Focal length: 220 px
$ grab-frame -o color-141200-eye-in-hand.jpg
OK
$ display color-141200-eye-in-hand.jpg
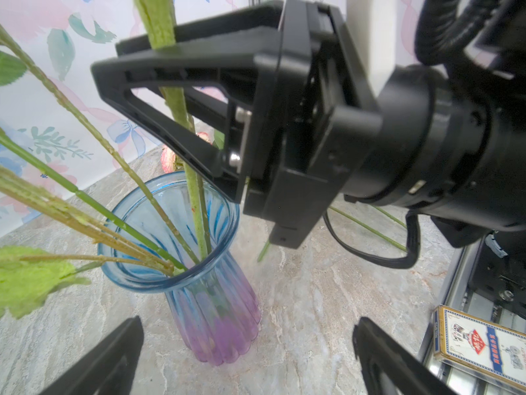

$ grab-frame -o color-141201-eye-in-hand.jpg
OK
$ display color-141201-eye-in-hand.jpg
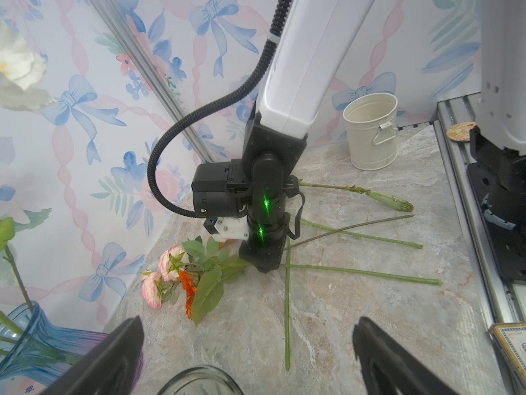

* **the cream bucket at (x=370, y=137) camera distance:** 45 cm
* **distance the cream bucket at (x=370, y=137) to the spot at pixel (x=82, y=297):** 74 cm
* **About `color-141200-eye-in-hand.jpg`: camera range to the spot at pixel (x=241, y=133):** 10 cm
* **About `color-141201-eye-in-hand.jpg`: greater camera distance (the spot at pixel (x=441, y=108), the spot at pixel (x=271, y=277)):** the spot at pixel (x=441, y=108)
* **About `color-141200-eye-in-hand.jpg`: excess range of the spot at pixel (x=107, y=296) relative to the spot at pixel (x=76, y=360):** 6 cm
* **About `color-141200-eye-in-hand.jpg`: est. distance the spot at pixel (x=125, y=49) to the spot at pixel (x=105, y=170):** 61 cm
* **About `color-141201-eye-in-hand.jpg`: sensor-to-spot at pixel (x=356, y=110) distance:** 49 cm
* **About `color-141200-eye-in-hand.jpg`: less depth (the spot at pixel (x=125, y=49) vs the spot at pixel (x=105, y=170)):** the spot at pixel (x=125, y=49)
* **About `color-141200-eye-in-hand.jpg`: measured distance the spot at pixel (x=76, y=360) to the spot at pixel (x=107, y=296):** 8 cm
